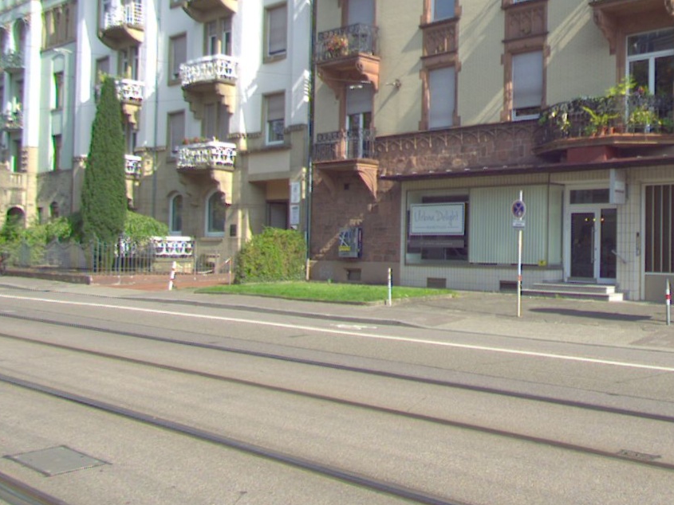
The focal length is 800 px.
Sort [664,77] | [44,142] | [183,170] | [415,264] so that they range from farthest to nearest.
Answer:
[44,142], [183,170], [415,264], [664,77]

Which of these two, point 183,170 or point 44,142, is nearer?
point 183,170

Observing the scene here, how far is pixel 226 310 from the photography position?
21313mm

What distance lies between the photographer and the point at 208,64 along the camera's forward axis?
3361 centimetres

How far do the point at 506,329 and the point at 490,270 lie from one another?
7792 mm

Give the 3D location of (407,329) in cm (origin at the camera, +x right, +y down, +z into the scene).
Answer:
(151, 157, 1676)

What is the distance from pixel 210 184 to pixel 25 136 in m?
19.0

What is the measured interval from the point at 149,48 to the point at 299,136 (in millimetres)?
12543

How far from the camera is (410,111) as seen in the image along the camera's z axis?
26.4 meters

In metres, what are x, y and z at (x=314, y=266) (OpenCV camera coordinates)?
(-0.73, 0.49, 30.10)

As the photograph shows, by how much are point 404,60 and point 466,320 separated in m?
12.1

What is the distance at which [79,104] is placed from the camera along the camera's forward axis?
44794 mm

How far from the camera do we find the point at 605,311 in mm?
18145

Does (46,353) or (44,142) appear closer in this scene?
(46,353)

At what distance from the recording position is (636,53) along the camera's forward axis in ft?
74.7

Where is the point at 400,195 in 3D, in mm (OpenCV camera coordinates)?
(2170, -1851, 26699)

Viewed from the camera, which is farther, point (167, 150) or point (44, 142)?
point (44, 142)

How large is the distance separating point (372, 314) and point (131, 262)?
18892 mm

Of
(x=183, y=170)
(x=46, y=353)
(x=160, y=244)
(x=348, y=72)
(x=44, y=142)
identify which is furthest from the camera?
(x=44, y=142)

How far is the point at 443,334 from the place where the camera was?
15.5m

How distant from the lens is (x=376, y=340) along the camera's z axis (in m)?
13.8

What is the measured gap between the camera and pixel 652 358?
38.8 ft

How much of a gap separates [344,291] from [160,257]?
45.4 ft
